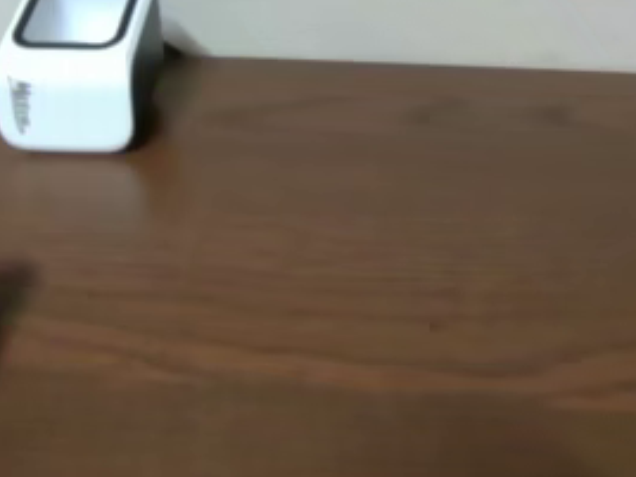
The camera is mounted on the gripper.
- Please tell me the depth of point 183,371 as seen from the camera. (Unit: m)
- 0.334 m from the camera.
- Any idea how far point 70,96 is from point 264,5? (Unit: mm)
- They're about 188 mm apart.
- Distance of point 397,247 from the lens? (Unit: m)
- Close to 0.402 m.
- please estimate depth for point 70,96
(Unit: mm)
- Maybe 459 mm.
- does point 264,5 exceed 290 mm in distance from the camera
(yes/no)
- yes
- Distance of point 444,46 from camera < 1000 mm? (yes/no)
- yes
